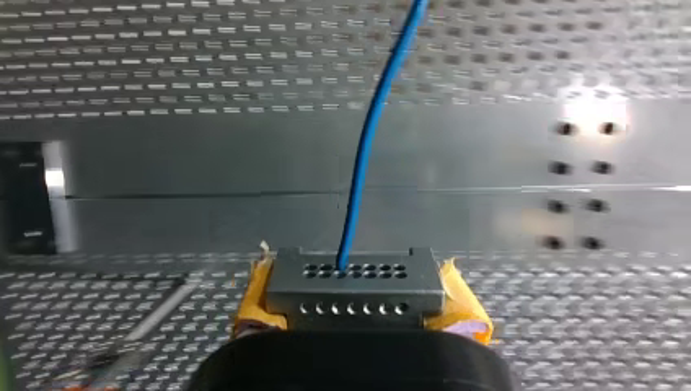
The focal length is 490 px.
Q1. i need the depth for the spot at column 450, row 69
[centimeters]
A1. 37.0 cm

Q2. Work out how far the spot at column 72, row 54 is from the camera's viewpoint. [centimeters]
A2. 39.5 cm

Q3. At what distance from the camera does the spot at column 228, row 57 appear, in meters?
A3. 0.384 m

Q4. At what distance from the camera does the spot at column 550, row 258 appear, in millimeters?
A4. 396 mm

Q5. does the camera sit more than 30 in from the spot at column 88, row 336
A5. no

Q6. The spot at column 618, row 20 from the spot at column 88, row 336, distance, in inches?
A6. 20.0 in

